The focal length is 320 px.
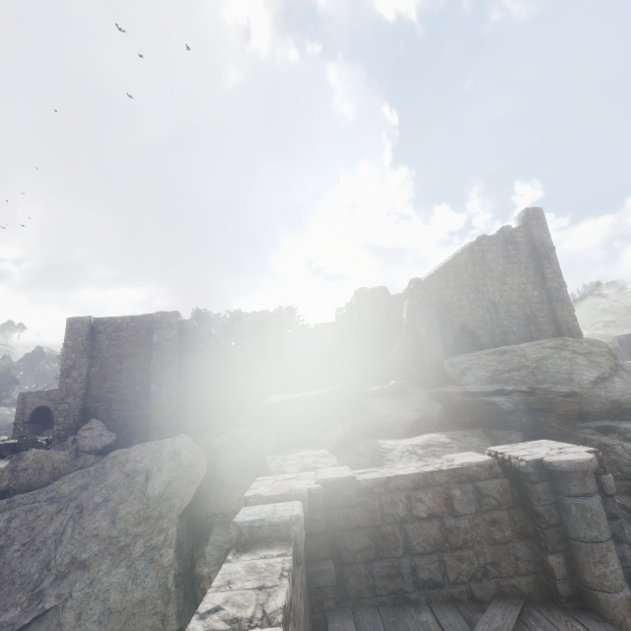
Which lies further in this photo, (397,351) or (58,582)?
(397,351)

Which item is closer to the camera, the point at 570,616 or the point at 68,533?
the point at 570,616

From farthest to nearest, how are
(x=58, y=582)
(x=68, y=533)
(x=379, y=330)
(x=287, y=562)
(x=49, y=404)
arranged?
(x=49, y=404) > (x=379, y=330) > (x=68, y=533) > (x=58, y=582) > (x=287, y=562)

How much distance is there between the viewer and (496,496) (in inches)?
208

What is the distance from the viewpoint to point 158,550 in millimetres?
9820

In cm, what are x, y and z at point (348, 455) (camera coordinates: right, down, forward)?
(112, 475, 1074)

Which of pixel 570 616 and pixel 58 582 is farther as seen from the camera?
pixel 58 582

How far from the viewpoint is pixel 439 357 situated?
739 inches

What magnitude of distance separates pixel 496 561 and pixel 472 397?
31.9ft

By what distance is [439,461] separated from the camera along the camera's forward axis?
5.91 meters

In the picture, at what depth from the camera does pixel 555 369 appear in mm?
14297

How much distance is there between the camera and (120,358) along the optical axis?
17.3 m

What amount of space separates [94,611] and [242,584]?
10893 mm

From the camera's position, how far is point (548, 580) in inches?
195

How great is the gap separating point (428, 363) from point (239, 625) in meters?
18.0

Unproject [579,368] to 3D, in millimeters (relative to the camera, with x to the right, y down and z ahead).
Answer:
(11631, 2326, 13914)

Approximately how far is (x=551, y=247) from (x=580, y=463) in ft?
71.3

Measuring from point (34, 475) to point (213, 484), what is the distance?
8.38m

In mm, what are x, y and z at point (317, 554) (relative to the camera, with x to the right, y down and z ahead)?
(38, 3691, 4871)

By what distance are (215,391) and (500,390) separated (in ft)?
45.6

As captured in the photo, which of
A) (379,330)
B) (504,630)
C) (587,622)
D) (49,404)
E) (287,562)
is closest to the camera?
(287,562)

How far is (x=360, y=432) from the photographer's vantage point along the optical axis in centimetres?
1357

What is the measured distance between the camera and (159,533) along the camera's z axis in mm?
10180
